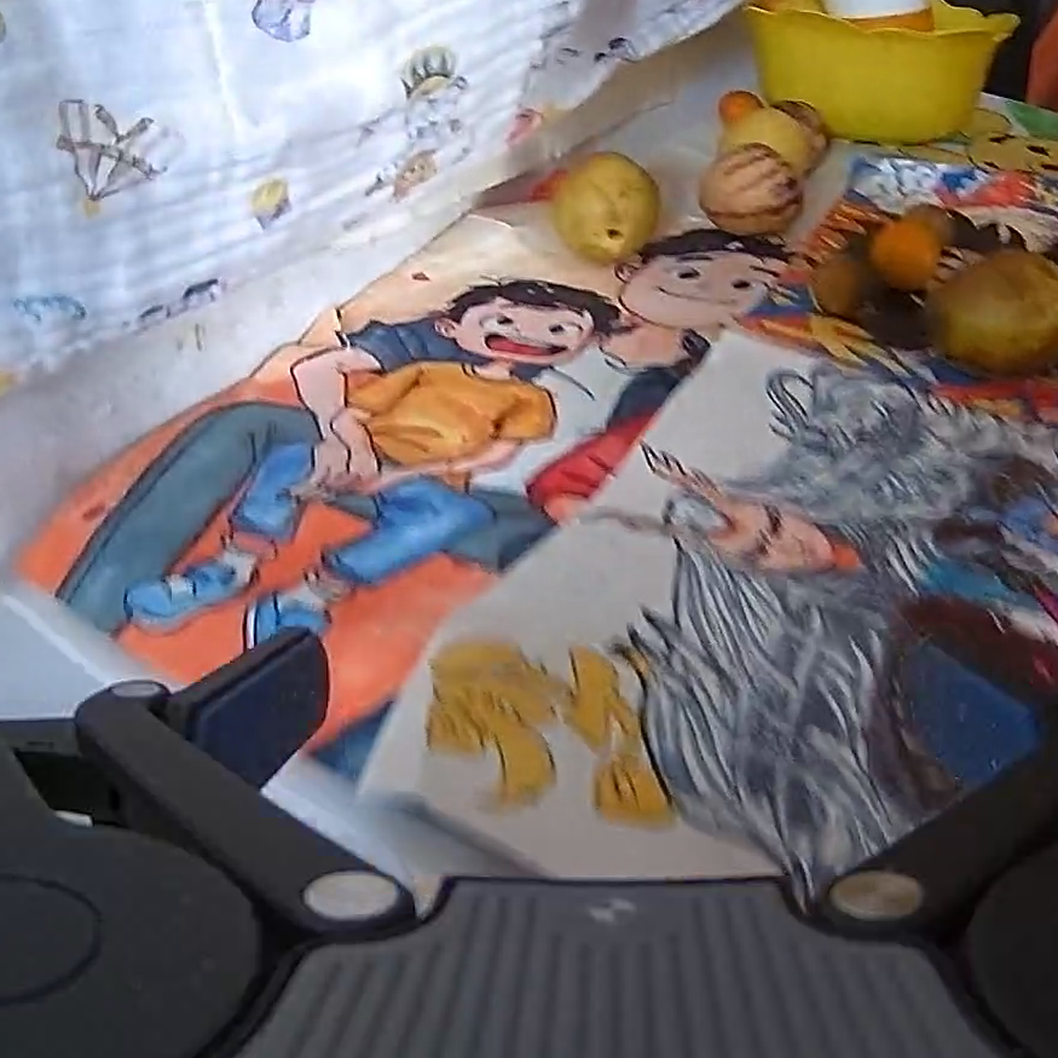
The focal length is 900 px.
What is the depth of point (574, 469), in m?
0.310
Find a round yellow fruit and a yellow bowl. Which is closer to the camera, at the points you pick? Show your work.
Round yellow fruit: at (603, 198), depth ≈ 41.9 cm
Yellow bowl: at (879, 84), depth ≈ 57.0 cm
Comparison: 41.9 < 57.0
Closer to the camera: round yellow fruit
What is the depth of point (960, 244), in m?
0.479
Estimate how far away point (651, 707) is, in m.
0.208
